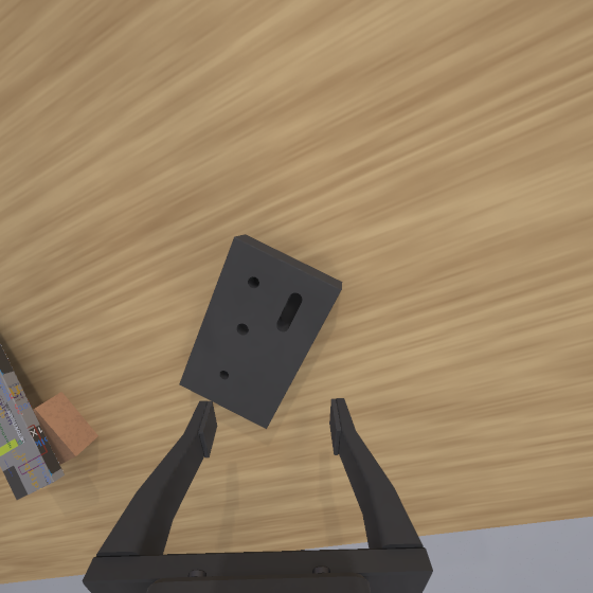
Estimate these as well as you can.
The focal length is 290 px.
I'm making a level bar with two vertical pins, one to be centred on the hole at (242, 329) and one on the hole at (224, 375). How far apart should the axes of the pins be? 3.3 cm
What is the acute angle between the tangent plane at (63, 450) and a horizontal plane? 1°
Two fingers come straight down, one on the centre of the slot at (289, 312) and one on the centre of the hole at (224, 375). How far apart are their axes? 5.7 cm
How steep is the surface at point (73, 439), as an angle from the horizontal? 90°
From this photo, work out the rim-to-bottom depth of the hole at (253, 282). 1.0 cm
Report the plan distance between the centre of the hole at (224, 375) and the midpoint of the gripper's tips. 3.7 cm
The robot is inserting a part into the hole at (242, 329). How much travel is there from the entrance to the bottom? 0.8 cm
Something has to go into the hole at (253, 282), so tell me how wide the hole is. 0.6 cm
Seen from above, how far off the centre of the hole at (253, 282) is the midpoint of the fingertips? 5.9 cm
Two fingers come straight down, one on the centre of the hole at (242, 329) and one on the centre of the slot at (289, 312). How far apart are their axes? 2.9 cm
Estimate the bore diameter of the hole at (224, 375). 0.6 cm
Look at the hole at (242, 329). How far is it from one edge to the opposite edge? 0.7 cm
